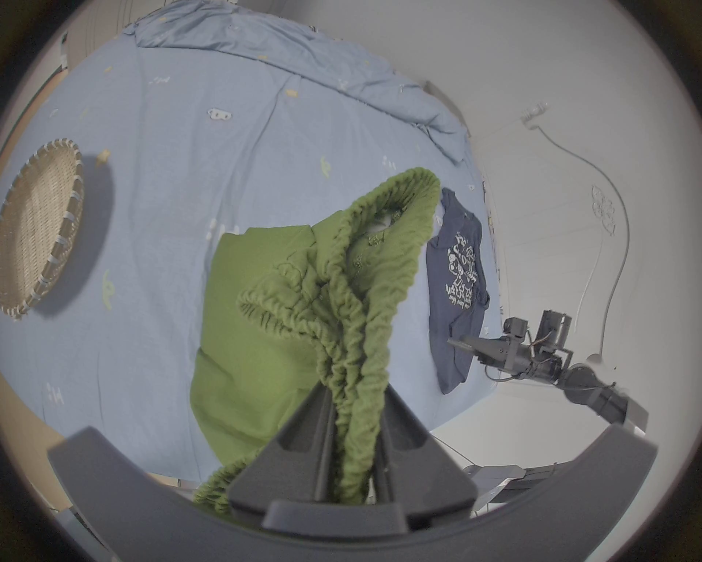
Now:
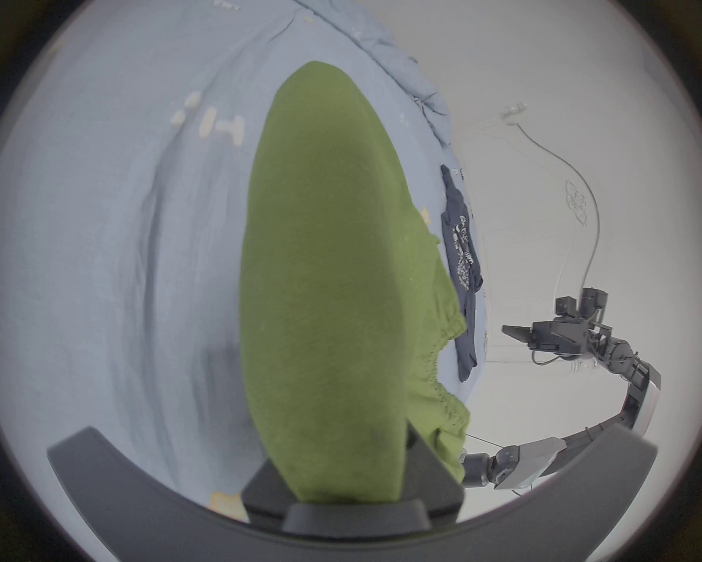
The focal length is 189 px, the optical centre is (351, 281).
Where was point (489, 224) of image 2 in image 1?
[511, 238]
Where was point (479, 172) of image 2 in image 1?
[502, 183]
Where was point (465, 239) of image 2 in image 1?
[470, 258]
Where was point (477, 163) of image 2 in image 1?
[500, 173]
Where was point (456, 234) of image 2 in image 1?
[454, 254]
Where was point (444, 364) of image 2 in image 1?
[411, 373]
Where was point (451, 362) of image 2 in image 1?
[425, 373]
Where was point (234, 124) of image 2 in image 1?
[234, 231]
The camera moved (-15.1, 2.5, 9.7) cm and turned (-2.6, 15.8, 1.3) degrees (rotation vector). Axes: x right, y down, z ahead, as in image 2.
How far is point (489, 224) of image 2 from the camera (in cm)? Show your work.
In image 1: (511, 238)
Lens distortion: too large to triangulate
Depth by eye ≈ 77.7 cm
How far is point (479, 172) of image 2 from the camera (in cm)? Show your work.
In image 1: (502, 183)
Lens distortion: too large to triangulate
Depth by eye ≈ 82.2 cm
